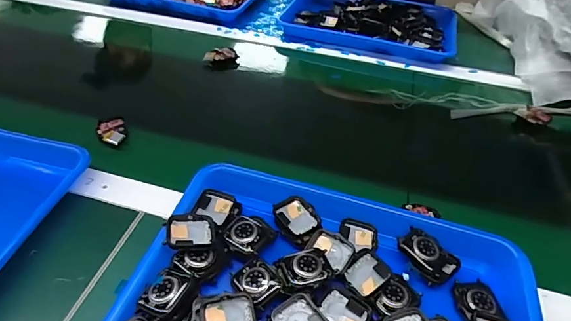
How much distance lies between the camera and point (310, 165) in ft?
4.033

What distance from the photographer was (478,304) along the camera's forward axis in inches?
13.62

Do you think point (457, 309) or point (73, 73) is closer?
point (457, 309)

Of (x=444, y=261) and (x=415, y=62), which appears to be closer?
(x=444, y=261)

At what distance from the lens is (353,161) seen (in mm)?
1188

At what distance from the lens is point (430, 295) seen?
35.3 centimetres

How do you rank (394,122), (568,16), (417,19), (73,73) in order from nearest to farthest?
(568,16), (417,19), (394,122), (73,73)

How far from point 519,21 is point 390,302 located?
0.632 metres

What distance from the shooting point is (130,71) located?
1.601 meters

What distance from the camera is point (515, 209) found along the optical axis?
1852 millimetres

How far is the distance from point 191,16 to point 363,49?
1.180 ft

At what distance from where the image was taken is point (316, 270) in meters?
0.343

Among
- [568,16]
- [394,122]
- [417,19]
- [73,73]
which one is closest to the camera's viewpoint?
[568,16]

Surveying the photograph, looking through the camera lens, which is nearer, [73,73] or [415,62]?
[415,62]

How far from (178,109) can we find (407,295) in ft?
5.257

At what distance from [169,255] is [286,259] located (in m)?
0.102

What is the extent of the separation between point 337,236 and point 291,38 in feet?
1.634

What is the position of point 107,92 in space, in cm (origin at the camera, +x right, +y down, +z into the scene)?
(-72.2, -27.7, 158.8)

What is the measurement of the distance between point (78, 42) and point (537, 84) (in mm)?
1450

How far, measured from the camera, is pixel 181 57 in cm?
166.9

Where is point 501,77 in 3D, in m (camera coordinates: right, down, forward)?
(0.362, -0.140, 0.697)

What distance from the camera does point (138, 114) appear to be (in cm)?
170.3

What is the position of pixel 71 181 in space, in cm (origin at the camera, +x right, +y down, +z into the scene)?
(-23.3, 2.3, 42.3)
